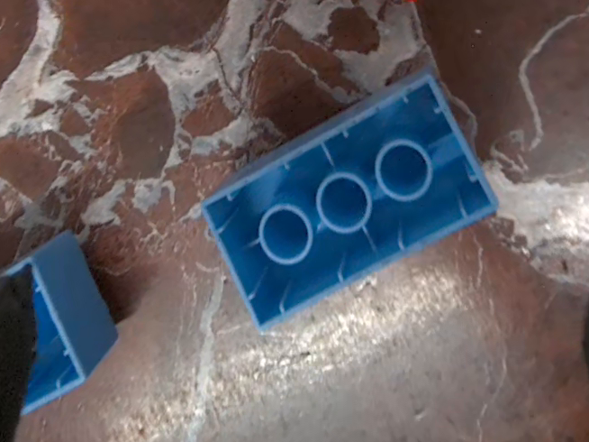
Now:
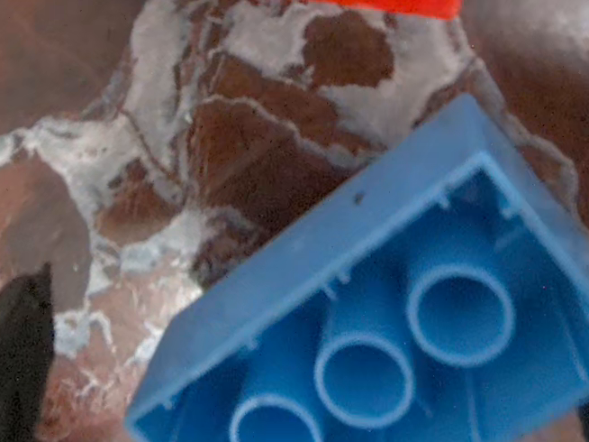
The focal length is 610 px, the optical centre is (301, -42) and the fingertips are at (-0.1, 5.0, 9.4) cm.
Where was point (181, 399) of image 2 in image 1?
[238, 195]
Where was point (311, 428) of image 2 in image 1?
[308, 228]
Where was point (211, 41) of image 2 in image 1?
[275, 13]
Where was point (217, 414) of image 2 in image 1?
[255, 213]
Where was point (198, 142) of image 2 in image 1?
[256, 74]
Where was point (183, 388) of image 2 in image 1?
[240, 187]
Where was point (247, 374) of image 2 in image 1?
[277, 192]
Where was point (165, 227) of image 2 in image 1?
[224, 127]
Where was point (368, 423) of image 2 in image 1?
[342, 230]
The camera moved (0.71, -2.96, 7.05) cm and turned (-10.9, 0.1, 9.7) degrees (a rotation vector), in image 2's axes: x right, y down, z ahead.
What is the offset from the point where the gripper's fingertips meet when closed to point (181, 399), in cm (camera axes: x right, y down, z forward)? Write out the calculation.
In image 1: (238, 195)
Lens distortion: small
Without the rotation = (238, 195) rotated by (10.9, -0.1, -9.7) degrees = (270, 76)
Disparity in y = 76 - 399 = -323 px
Pixels from centre = 76 - (-42) = 118 px
Depth = (focal length * move down - pixels from centre * move ahead) / disparity = (610 * (-2.96) - 118 * 7.05) / (-323) = (-1805.6 - 831.9) / (-323) = -2637.5 / (-323) = 8.2 cm
Right of the camera ≈ -1.6 cm
Down from the camera ≈ 5.5 cm
Offset = (right, down, depth) - fingertips = (-1.6, 5.5, 8.2) - (-0.1, 5.0, 9.4) = (-1.5, 0.5, -1.2) cm
Between the fingers? yes
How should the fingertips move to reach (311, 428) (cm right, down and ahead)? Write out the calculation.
In image 1: (308, 228)
Lens distortion: small
Without the rotation = (308, 228) rotated by (10.9, -0.1, -9.7) degrees = (340, 95)
Disparity in y = 95 - 428 = -333 px
Pixels from centre = 95 - (-42) = 137 px
Depth = (focal length * move down - pixels from centre * move ahead) / disparity = (610 * (-2.96) - 137 * 7.05) / (-333) = (-1805.6 - 965.85) / (-333) = -2771.45 / (-333) = 8.3 cm
Right of the camera ≈ 0.1 cm
Down from the camera ≈ 6.0 cm
Offset = (right, down, depth) - fingertips = (0.1, 6.0, 8.3) - (-0.1, 5.0, 9.4) = (0.2, 1.0, -1.1) cm
Between the fingers? yes
